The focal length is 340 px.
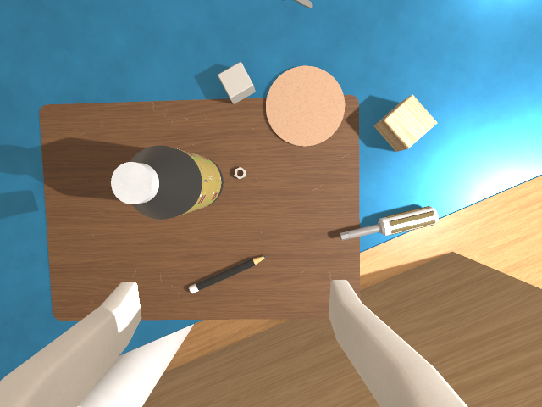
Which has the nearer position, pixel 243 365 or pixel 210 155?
pixel 210 155

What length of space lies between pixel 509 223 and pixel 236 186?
47.14 inches

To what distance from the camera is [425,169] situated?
419 millimetres

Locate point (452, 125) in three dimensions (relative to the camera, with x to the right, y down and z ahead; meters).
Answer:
(0.219, -0.093, 0.415)

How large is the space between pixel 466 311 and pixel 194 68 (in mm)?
840

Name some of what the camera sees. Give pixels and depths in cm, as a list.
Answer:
- coaster (305, 106): 41.4 cm
- screwdriver (397, 223): 40.1 cm
- bottle (167, 181): 26.9 cm
- nut (237, 175): 42.0 cm
- block (236, 82): 38.8 cm
- pen (225, 274): 42.6 cm

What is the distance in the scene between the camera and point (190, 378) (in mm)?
1159

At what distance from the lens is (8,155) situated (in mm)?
439

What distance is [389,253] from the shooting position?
1.25 meters

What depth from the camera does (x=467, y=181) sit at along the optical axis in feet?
1.37

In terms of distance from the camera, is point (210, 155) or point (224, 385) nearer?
point (210, 155)

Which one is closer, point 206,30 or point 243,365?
point 206,30

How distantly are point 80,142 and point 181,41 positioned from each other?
7.00 inches

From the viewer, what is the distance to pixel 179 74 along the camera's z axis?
42.3 centimetres

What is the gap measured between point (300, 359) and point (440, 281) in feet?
1.62

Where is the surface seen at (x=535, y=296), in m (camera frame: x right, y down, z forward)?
(0.610, 0.214, 0.792)

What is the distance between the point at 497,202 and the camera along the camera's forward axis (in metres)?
1.22

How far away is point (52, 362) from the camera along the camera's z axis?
106 mm
